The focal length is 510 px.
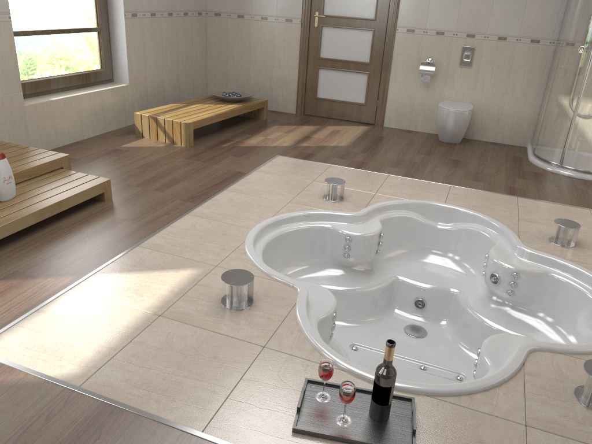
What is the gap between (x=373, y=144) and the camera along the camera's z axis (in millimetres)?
5096

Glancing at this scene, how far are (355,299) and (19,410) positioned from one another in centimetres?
209

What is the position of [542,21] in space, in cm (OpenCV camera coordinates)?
(236, -192, 491)

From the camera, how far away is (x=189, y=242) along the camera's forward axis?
9.52ft

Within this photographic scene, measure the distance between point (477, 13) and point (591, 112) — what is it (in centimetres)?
155

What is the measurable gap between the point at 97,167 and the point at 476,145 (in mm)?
3651

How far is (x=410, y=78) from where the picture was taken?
554 centimetres

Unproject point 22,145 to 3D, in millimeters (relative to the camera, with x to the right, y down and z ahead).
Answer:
(-1944, -544, 3642)

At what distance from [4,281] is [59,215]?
2.55 ft

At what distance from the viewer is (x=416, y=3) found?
17.2 ft

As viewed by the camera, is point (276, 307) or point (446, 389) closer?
point (446, 389)

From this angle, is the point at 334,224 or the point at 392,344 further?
the point at 334,224

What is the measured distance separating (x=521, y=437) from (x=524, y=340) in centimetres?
68

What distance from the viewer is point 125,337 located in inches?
82.4

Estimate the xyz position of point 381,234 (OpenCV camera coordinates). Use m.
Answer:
(0.56, 0.08, 3.35)

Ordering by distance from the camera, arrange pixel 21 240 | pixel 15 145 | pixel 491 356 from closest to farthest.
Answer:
pixel 491 356 → pixel 21 240 → pixel 15 145

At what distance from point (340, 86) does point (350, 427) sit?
474 cm

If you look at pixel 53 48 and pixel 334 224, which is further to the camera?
pixel 53 48

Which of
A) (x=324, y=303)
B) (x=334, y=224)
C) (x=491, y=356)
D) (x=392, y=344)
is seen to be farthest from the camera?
(x=334, y=224)

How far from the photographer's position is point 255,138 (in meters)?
5.03

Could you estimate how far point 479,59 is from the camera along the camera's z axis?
17.1 feet

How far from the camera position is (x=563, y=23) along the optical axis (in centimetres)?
467

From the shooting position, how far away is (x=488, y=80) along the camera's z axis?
526cm
